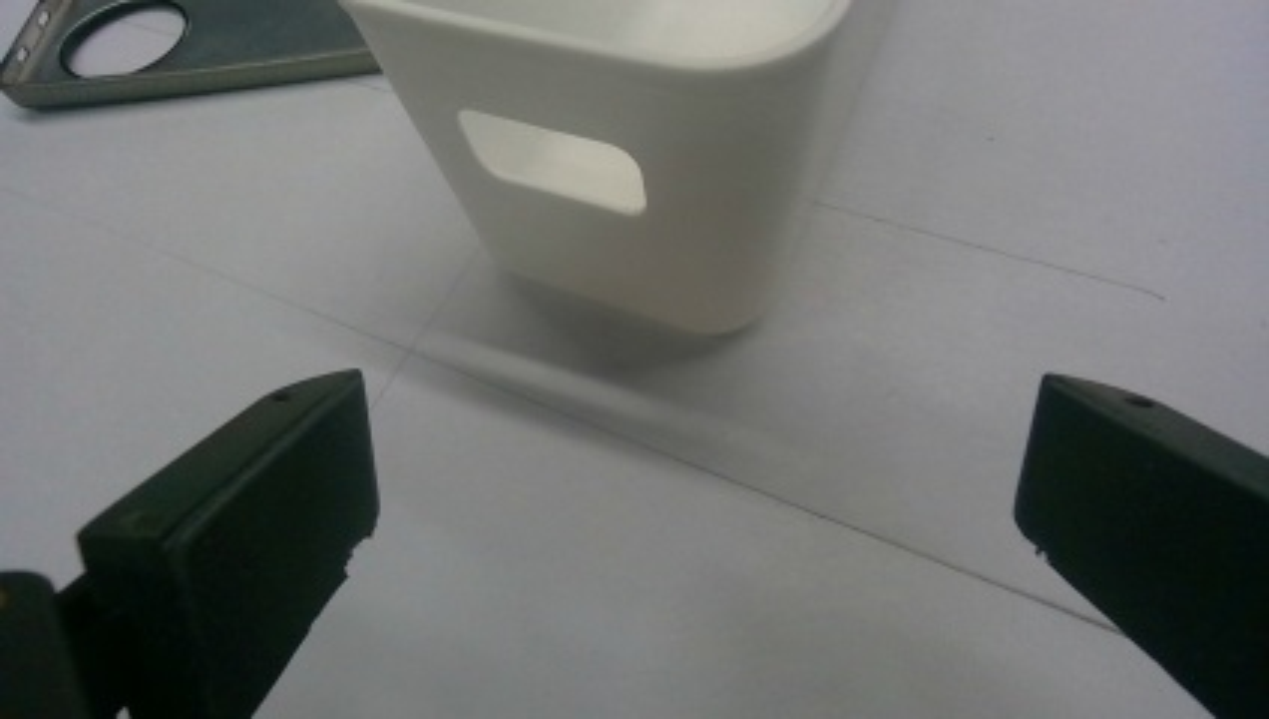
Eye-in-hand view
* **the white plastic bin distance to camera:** 4.6 inches
